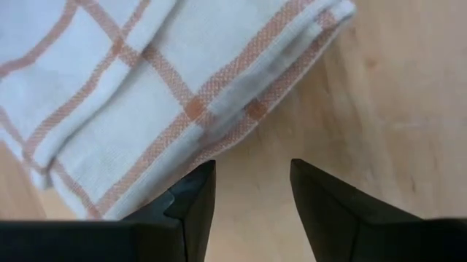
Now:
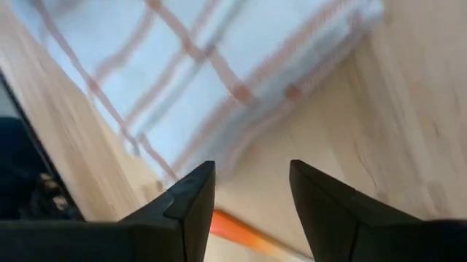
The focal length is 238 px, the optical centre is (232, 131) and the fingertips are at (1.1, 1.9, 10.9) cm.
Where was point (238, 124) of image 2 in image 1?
[191, 147]
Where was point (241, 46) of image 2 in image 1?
[191, 51]
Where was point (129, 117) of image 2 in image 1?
[33, 135]
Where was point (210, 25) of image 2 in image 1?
[148, 21]
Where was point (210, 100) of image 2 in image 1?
[154, 118]
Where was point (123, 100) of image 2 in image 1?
[26, 114]
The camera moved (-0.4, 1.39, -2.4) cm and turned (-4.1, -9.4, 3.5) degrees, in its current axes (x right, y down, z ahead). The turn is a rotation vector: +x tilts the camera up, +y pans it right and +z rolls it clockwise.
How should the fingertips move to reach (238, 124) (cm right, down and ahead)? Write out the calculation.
In image 1: (191, 147)
Lens distortion: small
Corrected for the turn = (191, 147) rotated by (4.1, 9.4, -3.5) degrees = (231, 131)
Parallax in x = 231 - 238 = -7 px, too small to triangulate
Depth ~ 15.8 cm
Right of the camera = (x - centre x) * depth / focal length = (238 - 232) * 15.8 / 238 = 0.4 cm
Down from the camera = (y - centre y) * depth / focal length = (124 - 131) * 15.8 / 238 = -0.5 cm
Offset = (right, down, depth) - fingertips = (0.4, -0.5, 15.8) - (1.1, 1.9, 10.9) = (-0.7, -2.4, 4.9) cm
Between the fingers? no
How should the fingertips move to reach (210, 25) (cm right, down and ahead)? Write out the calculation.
In image 1: (148, 21)
Lens distortion: too large to triangulate
Depth ~ 14.5 cm
Right of the camera ~ -1.4 cm
Down from the camera ~ -6.6 cm
Offset = (right, down, depth) - fingertips = (-1.4, -6.6, 14.5) - (1.1, 1.9, 10.9) = (-2.5, -8.5, 3.6) cm
Between the fingers? no
